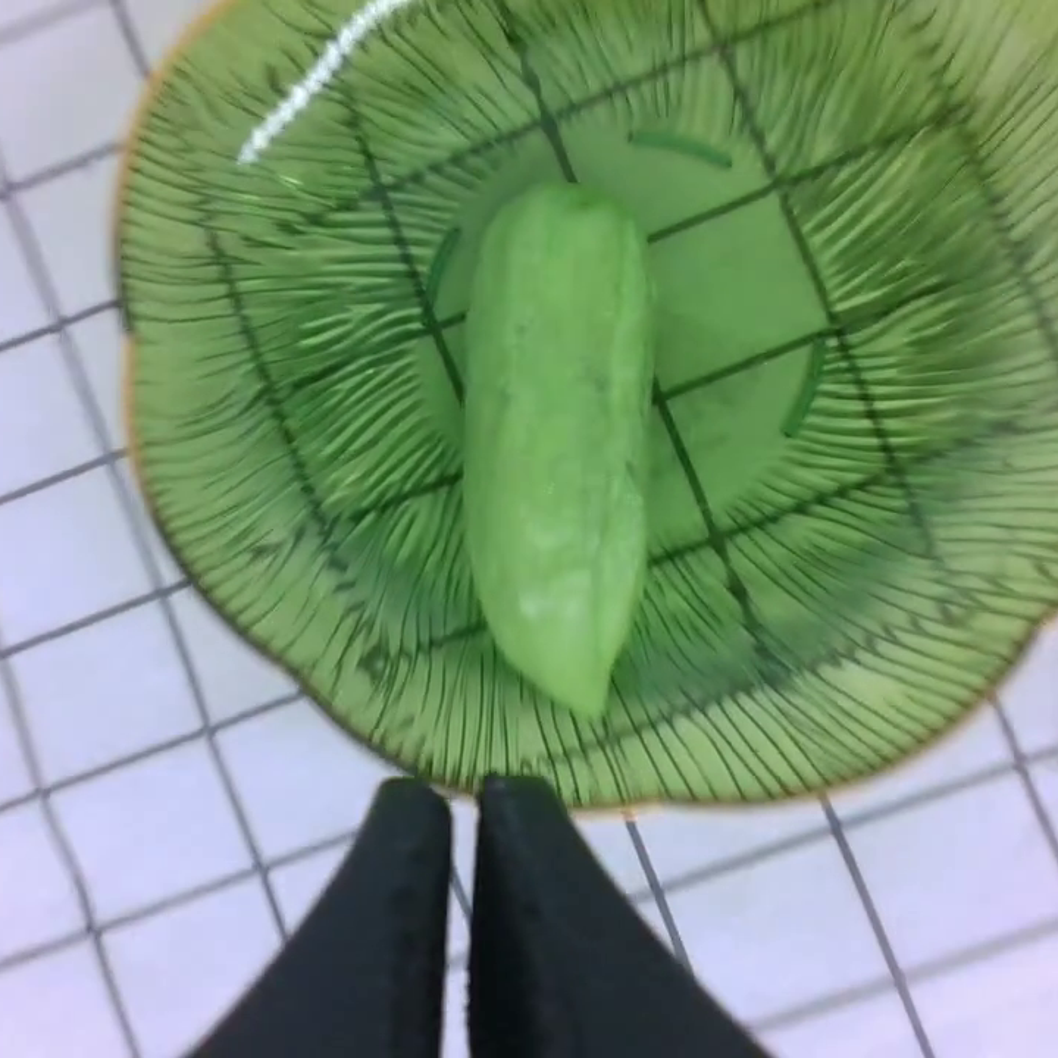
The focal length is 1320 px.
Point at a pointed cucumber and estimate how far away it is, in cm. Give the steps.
Location: (560, 321)
Edge pixels: (550, 696), (563, 185)
Size in pixels = sqrt((563 - 550)**2 + (696 - 185)**2) = 511 px
Actual size ~ 12.1 cm
Depth = focal length * actual size / size in pixels = 1320 * 12.1 / 511 = 31.3 cm
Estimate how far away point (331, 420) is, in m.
0.35
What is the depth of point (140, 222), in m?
0.33
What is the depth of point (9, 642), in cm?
36.1
